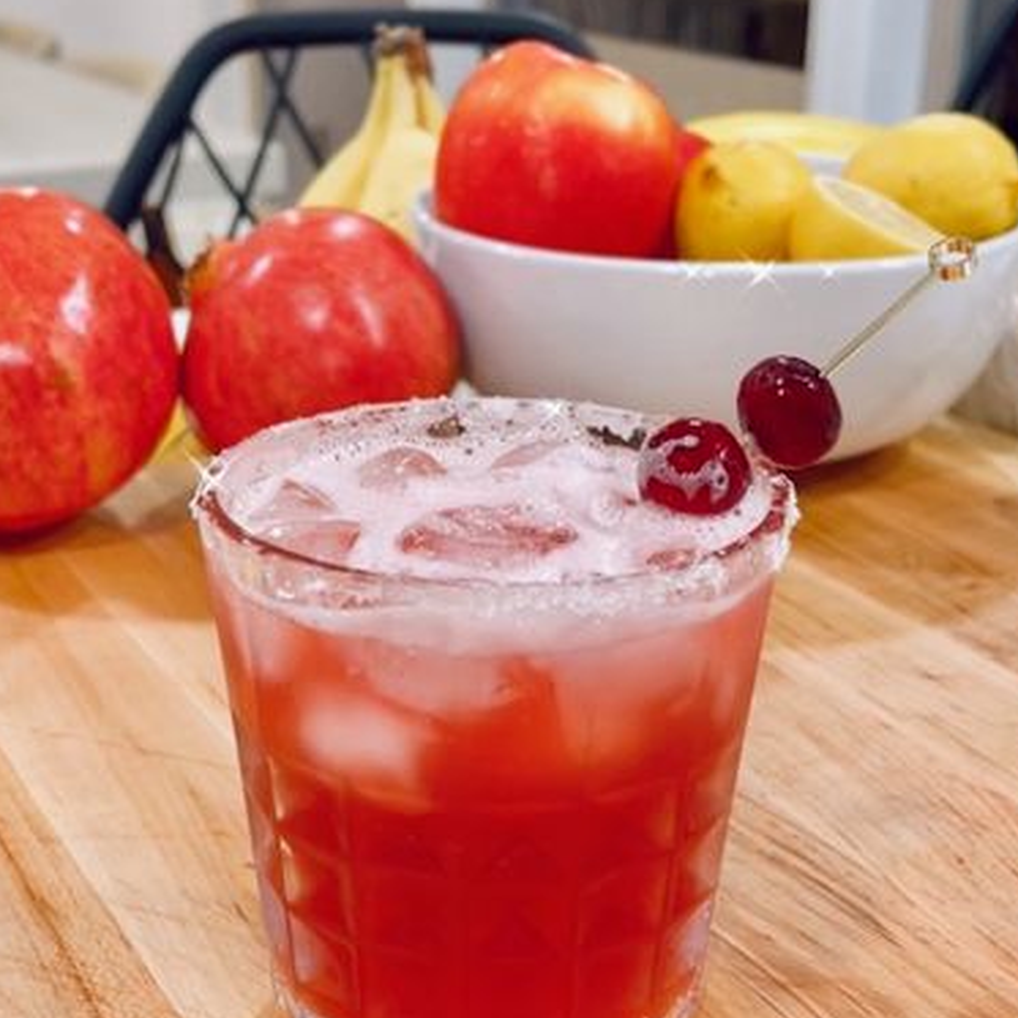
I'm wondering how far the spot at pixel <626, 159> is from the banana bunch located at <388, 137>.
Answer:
approximately 26.6 centimeters
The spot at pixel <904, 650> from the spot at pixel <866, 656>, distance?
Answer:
approximately 1.1 centimeters
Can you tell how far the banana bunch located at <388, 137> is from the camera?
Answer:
approximately 104.5 centimeters
